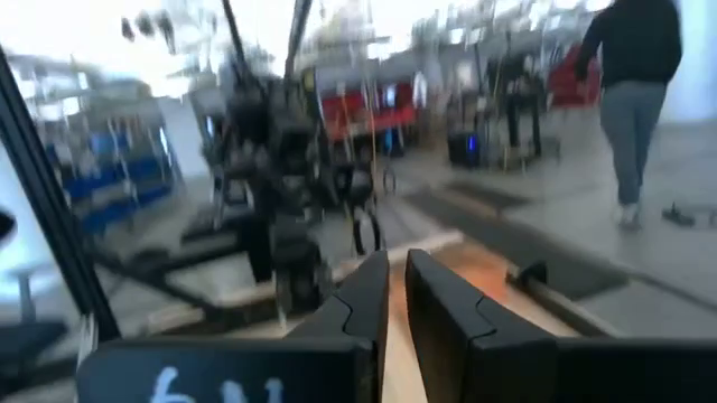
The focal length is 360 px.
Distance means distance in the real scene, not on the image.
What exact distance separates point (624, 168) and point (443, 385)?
345.7 cm

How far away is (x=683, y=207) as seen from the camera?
297.9cm

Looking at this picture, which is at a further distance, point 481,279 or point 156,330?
point 156,330

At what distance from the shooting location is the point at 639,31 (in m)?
2.468

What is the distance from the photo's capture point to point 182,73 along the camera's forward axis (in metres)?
3.956

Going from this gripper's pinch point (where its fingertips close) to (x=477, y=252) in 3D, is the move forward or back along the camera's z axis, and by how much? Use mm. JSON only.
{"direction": "forward", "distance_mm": 587}

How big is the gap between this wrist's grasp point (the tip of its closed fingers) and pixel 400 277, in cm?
59.8

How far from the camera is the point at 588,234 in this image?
9.414 feet

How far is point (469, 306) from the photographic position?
0.069m

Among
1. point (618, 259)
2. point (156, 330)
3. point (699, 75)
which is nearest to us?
point (156, 330)

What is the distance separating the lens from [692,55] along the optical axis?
4299 millimetres

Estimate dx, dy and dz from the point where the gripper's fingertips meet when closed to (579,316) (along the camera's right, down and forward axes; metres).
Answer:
(0.308, 0.145, 0.418)

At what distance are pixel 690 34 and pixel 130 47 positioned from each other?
20.727 feet

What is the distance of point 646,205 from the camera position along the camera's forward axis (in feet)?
10.432

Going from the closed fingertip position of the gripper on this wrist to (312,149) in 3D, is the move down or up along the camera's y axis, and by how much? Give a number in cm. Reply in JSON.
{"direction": "up", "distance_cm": 9.4}

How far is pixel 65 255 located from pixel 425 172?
4977mm

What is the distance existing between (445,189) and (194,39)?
345.6 centimetres

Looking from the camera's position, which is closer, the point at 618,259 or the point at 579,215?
the point at 618,259

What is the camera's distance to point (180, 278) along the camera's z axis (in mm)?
1035

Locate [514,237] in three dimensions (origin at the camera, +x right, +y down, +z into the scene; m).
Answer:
(1.298, 0.284, 3.081)

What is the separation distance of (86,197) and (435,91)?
14.405ft

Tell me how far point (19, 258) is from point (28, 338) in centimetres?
60.1

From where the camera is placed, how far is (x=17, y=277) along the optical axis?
191.4cm

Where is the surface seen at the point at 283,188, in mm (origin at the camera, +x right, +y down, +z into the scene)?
(-101, -20, 465)

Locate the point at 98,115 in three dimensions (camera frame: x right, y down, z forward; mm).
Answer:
(-2717, -912, 3683)

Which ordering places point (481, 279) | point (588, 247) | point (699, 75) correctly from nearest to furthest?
point (481, 279)
point (588, 247)
point (699, 75)

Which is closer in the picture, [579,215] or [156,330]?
[156,330]
